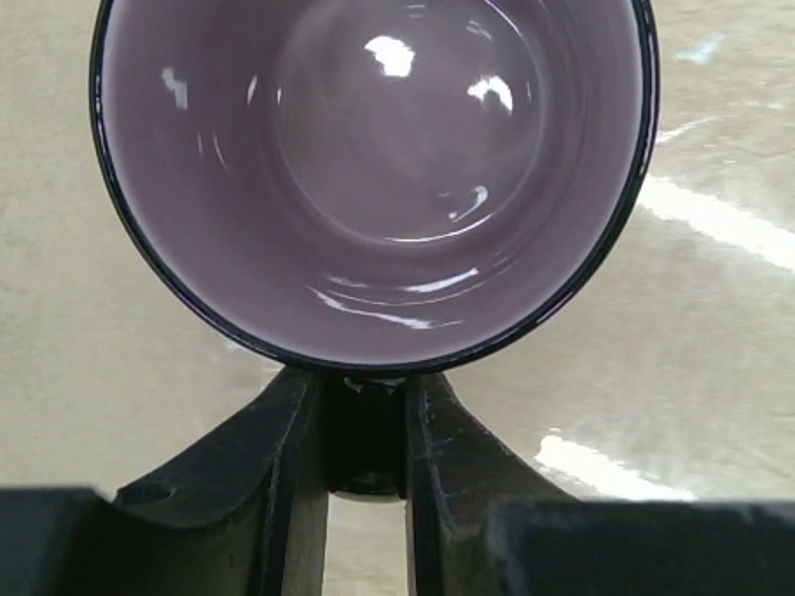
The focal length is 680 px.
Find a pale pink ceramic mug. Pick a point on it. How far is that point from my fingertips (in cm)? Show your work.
Where the fingertips would meet: pixel (370, 361), depth ≈ 14.8 cm
Pale pink ceramic mug: pixel (434, 189), depth ≈ 14.5 cm
Forward = object depth − fingertip depth = 14.5 − 14.8 = -0.3 cm
Right of the fingertips ≈ 1.4 cm
Down from the fingertips ≈ -3.7 cm
Distance = √(forward² + right² + down²) = √((-0.3)² + 1.4² + (-3.7)²) = 4.0 cm
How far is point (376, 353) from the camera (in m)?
0.115
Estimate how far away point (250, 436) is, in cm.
9.3
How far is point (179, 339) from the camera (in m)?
0.217
